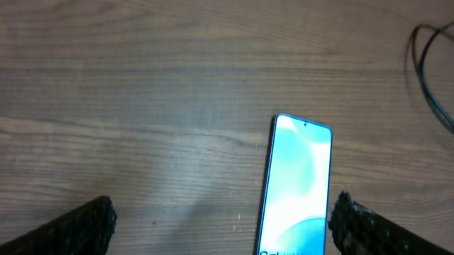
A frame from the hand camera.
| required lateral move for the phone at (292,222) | right |
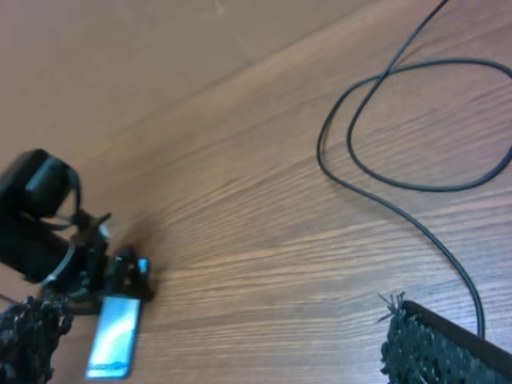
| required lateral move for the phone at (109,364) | left |
